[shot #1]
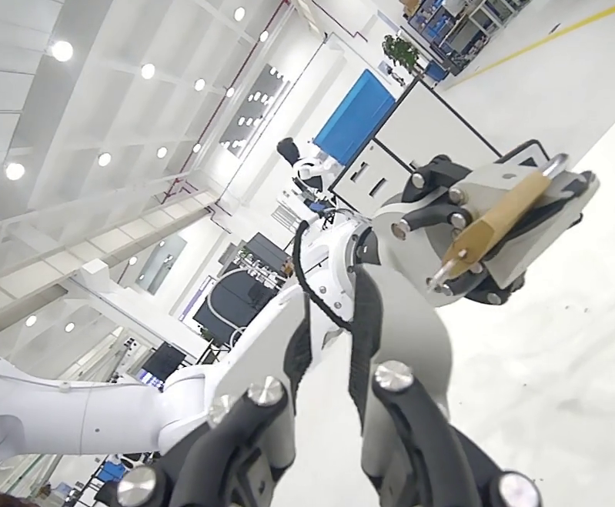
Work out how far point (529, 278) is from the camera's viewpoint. 43.8 cm
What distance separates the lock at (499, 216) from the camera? 14.3 cm
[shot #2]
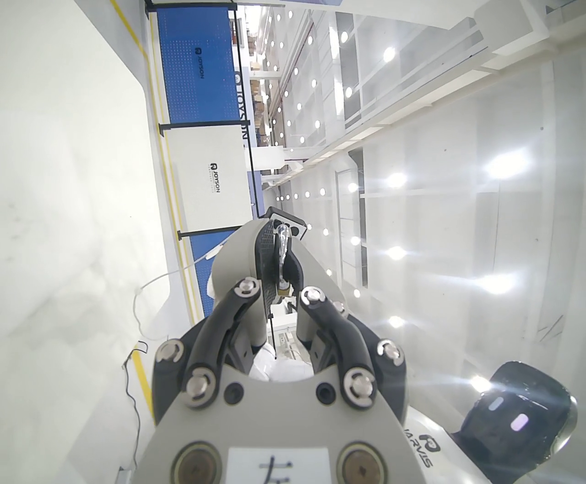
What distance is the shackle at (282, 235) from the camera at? 12.3 cm
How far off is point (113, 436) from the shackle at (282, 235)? 182.4 cm
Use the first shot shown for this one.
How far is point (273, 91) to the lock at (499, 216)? 643.2 cm
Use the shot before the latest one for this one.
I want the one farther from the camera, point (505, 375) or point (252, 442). point (505, 375)
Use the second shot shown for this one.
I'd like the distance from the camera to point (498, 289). 365.6 cm
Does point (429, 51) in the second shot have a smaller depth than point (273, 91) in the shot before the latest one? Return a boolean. true
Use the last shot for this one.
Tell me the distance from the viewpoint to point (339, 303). 9.3 cm
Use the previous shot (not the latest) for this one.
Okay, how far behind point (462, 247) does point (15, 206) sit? 378.7 cm
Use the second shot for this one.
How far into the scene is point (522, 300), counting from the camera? 338.8 cm
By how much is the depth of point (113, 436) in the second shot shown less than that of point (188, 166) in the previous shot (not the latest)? 499.0 cm
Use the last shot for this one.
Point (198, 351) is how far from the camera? 6.8 cm
